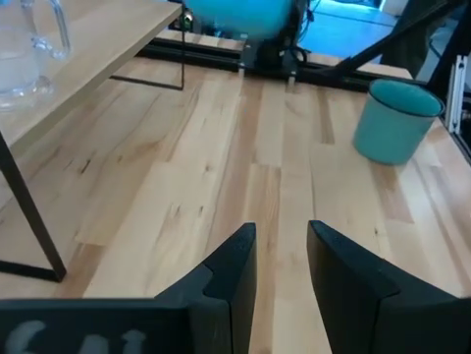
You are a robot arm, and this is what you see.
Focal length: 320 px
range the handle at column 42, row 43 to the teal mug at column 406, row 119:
42 centimeters
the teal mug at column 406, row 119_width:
9 centimeters
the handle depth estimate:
23 centimeters
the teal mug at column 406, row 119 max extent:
13 centimeters
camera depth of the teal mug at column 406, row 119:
44 centimeters
